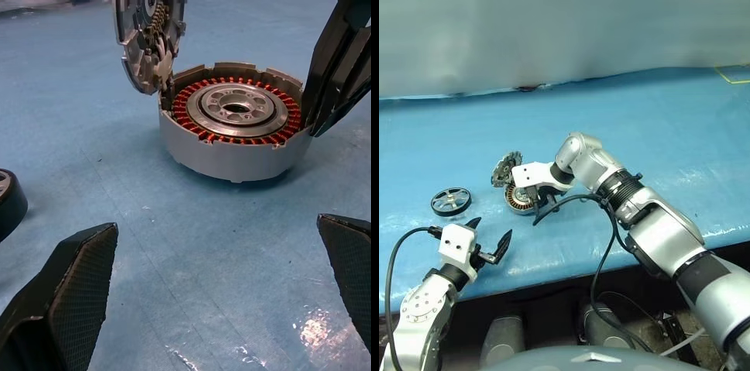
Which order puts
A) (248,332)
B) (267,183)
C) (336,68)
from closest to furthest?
(248,332)
(336,68)
(267,183)

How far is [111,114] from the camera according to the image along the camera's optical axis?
230mm

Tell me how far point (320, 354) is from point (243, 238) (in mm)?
57

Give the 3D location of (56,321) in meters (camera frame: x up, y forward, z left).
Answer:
(-0.028, 0.061, 0.026)

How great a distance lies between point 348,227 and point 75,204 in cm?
13.2

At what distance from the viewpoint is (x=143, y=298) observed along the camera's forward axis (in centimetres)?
12.6

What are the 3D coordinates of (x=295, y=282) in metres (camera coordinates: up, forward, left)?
(-0.042, 0.131, -0.048)

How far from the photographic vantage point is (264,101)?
18.2 cm

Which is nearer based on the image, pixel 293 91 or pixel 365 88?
pixel 365 88

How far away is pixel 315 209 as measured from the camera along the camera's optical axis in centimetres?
16.2

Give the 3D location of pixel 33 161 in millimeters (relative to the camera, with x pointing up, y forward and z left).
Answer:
(15, 190, 95)

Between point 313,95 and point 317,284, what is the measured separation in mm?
95

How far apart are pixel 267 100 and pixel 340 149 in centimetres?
6.3

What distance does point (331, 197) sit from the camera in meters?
0.168

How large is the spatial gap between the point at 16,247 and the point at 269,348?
0.393ft

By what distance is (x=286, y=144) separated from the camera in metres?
0.154

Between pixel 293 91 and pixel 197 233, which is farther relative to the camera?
pixel 293 91

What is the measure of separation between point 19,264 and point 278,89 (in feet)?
0.582

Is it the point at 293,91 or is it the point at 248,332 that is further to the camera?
the point at 293,91

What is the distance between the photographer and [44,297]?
63mm

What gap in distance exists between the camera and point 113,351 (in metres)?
0.110

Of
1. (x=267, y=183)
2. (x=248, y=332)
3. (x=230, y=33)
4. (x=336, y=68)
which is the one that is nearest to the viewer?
(x=248, y=332)

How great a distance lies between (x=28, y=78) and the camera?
272 mm
